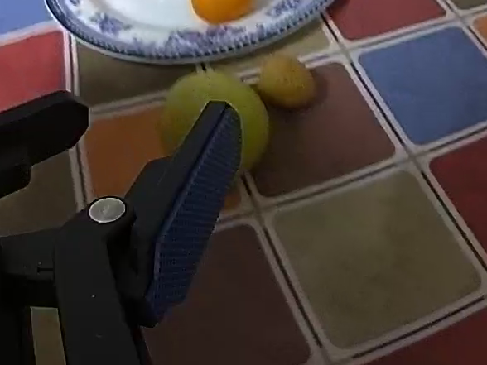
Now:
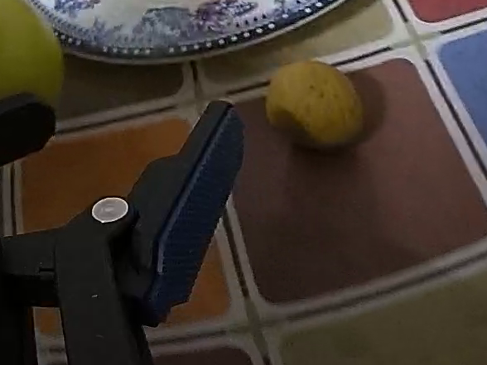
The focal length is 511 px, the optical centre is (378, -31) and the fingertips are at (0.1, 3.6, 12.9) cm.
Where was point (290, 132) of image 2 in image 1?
[274, 99]
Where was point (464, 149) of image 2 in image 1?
[375, 110]
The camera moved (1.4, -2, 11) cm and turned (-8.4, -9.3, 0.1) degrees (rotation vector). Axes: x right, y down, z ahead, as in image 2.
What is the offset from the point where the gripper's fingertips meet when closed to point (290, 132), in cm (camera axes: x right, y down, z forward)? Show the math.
Same point in image 1: (274, 99)
Lens distortion: small
Without the rotation = (274, 99) rotated by (8.4, 9.3, -0.1) degrees = (360, 20)
Disparity in y = 20 - 132 = -112 px
Pixels from centre = 20 - (-31) = 51 px
Depth = (focal length · move down - pixels from centre · move ahead) / disparity = (511 · (-2) - 51 · 11) / (-112) = (-1022 - 561) / (-112) = -1583 / (-112) = 14.1 cm
Right of the camera ≈ -2.6 cm
Down from the camera ≈ 4.7 cm
Offset = (right, down, depth) - fingertips = (-2.6, 4.7, 14.1) - (0.1, 3.6, 12.9) = (-2.7, 1.1, 1.2) cm
If I closed now, would that point be between the fingertips? maybe
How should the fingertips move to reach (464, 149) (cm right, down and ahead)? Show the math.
Same point in image 1: (375, 110)
Lens distortion: noticeable, but triangulation still works here
Without the rotation = (375, 110) rotated by (8.4, 9.3, -0.1) degrees = (458, 33)
Disparity in y = 33 - 149 = -116 px
Pixels from centre = 33 - (-31) = 64 px
Depth = (focal length · move down - pixels from centre · move ahead) / disparity = (511 · (-2) - 64 · 11) / (-116) = (-1022 - 704) / (-116) = -1726 / (-116) = 14.9 cm
Right of the camera ≈ 2.6 cm
Down from the camera ≈ 5.5 cm
Offset = (right, down, depth) - fingertips = (2.6, 5.5, 14.9) - (0.1, 3.6, 12.9) = (2.5, 1.9, 2.0) cm
If I closed now, would that point be between the fingertips? no
